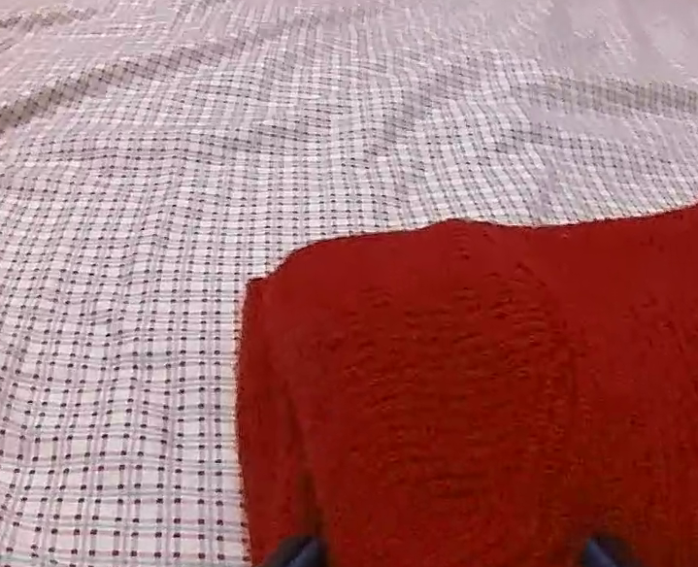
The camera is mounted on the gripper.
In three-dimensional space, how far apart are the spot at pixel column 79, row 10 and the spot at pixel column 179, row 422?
0.492 meters
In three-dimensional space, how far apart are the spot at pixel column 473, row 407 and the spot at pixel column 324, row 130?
0.292 meters
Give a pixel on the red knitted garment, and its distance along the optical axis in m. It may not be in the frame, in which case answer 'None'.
column 573, row 395, 0.164 meters
